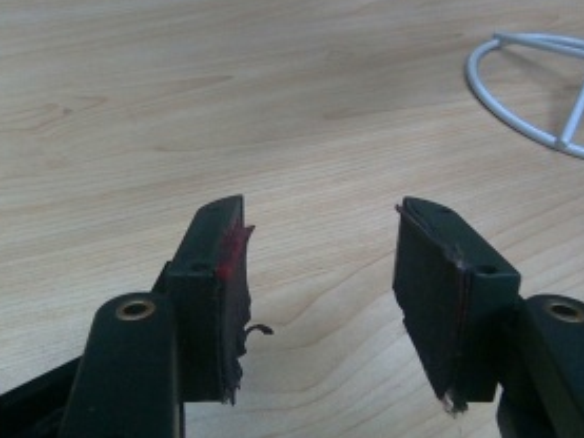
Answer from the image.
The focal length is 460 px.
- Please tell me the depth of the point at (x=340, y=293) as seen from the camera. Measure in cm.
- 17.6 centimeters
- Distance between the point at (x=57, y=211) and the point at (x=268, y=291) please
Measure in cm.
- 9.7 centimeters
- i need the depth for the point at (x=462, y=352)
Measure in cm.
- 7.8 centimeters
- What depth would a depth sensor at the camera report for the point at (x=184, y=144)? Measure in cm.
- 22.6 centimeters
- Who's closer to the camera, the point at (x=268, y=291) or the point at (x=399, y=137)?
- the point at (x=268, y=291)
